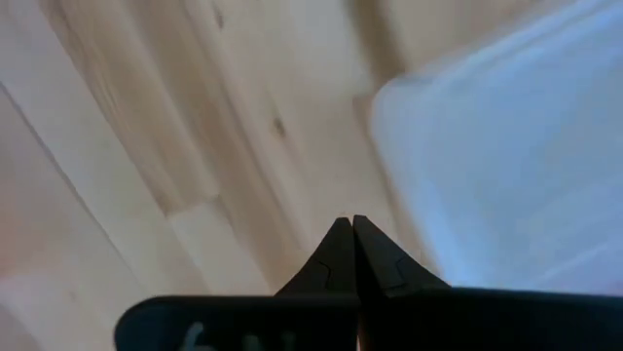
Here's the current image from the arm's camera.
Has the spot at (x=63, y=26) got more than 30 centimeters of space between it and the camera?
no
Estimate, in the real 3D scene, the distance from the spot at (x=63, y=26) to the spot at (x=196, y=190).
12.4 centimeters
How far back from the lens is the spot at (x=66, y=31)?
18.5 centimeters
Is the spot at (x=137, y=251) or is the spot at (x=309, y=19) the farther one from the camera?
the spot at (x=137, y=251)
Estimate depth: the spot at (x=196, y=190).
22.2 centimeters
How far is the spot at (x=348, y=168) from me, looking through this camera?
22.8 centimeters
